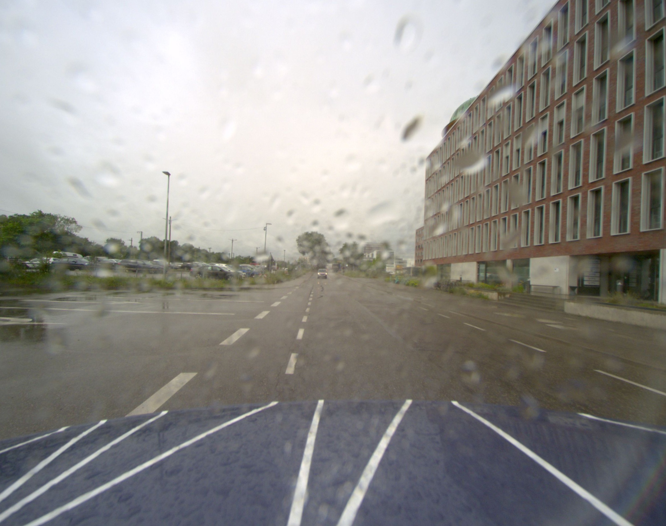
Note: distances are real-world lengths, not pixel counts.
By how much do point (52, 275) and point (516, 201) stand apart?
35.8 metres

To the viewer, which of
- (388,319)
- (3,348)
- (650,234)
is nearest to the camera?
(3,348)

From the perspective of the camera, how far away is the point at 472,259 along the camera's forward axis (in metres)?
29.5

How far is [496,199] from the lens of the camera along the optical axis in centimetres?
2600

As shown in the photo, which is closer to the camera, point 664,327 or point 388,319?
point 388,319

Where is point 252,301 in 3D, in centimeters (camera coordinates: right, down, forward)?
(-405, 196, 1277)

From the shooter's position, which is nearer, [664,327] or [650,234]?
[664,327]

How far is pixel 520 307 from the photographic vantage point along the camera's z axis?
1470 cm

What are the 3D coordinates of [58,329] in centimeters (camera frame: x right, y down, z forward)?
(-714, 173, 638)

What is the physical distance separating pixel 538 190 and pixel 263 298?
21.8 m

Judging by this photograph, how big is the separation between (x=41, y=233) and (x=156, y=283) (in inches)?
323

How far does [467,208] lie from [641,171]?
687 inches

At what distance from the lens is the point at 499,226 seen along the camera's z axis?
2512 centimetres

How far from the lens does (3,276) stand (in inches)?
629

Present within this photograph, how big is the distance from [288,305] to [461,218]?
1107 inches

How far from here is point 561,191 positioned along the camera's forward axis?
18.6 m

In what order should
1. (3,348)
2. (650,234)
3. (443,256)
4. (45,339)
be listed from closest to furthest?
1. (3,348)
2. (45,339)
3. (650,234)
4. (443,256)

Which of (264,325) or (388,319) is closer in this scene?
(264,325)

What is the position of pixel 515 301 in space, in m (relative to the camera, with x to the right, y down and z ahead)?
(11.08, 2.36, 16.43)

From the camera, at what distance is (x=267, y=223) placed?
2819 centimetres

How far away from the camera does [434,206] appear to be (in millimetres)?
41422

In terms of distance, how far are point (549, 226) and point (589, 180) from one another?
363cm

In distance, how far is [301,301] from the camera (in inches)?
539
